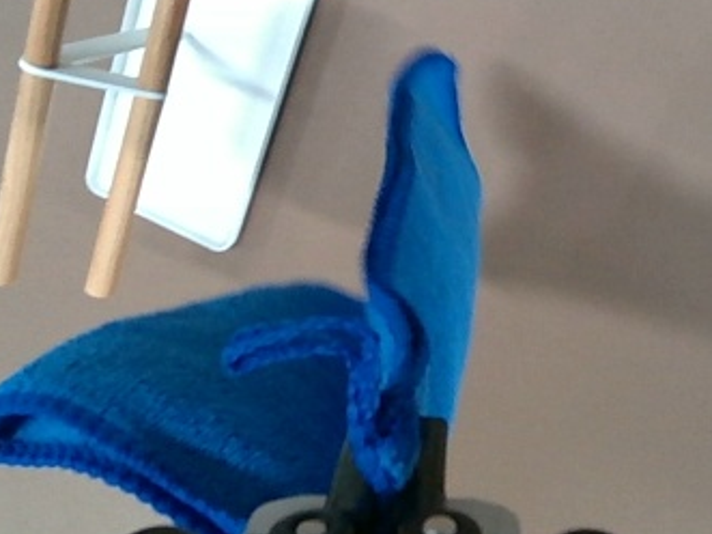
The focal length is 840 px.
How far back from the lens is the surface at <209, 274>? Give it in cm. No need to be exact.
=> 56 centimetres
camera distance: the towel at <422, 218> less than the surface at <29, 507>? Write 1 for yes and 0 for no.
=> 1
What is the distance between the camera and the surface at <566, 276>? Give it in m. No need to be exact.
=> 0.48 metres
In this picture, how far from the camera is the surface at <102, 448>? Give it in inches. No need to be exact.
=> 6 inches
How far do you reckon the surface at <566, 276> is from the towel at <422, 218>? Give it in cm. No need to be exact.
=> 33 centimetres
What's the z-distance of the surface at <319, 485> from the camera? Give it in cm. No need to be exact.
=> 16 centimetres
